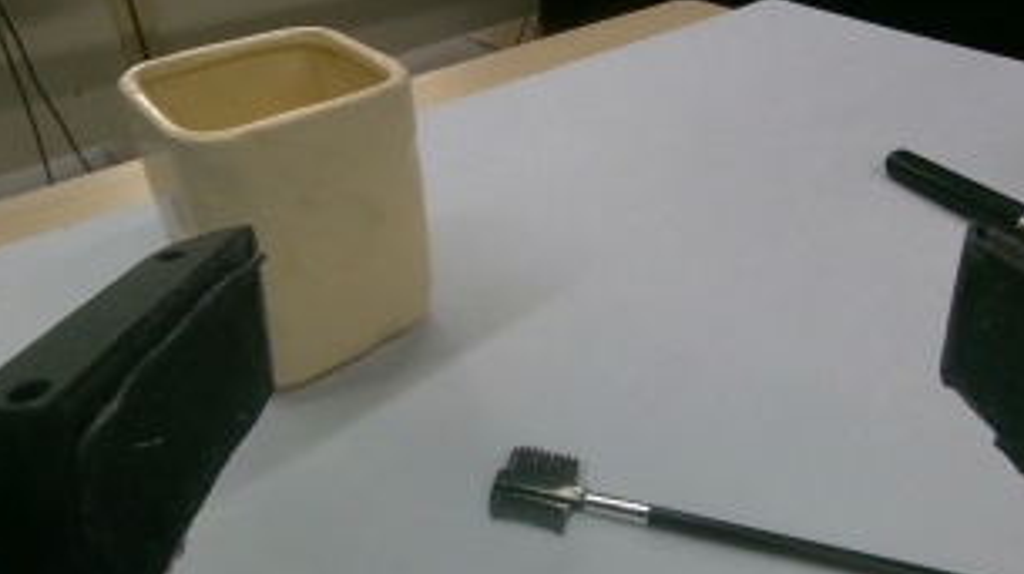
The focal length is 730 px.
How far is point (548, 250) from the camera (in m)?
0.347
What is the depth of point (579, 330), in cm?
29.8
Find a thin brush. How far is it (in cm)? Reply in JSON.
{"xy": [763, 535], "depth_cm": 21.6}
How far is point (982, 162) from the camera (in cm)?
41.3
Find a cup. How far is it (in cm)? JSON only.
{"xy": [283, 196], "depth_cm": 22.9}
